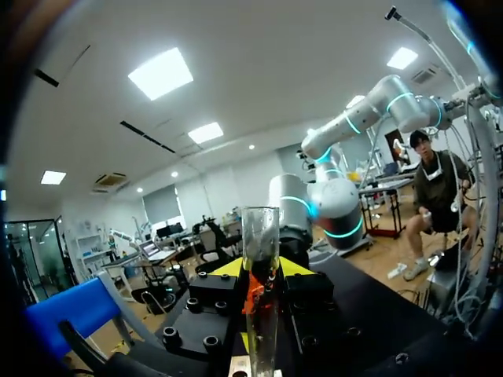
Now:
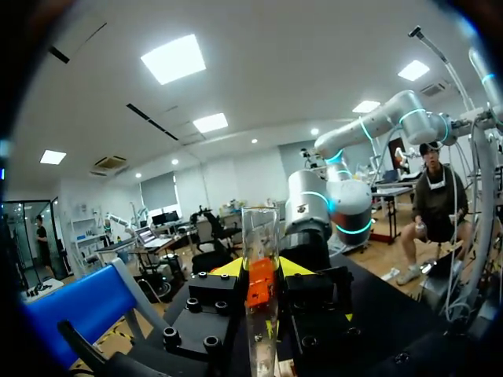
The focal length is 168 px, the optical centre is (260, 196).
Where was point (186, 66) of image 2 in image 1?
[174, 79]
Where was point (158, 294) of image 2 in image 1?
[162, 305]
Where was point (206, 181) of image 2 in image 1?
[207, 190]
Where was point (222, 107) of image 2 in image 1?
[214, 117]
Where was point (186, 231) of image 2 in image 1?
[190, 242]
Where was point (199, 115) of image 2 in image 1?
[193, 126]
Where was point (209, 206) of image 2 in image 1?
[212, 215]
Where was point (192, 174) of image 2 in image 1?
[193, 185]
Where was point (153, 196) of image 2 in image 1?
[156, 210]
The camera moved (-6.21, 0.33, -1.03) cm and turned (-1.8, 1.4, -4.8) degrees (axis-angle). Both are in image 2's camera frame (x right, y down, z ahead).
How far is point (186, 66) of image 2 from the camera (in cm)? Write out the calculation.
In image 1: (174, 79)
Lens distortion: too large to triangulate
Depth by eye ≈ 125.7 cm
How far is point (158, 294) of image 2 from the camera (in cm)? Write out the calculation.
In image 1: (162, 305)
Lens distortion: too large to triangulate
Depth by eye ≈ 97.5 cm
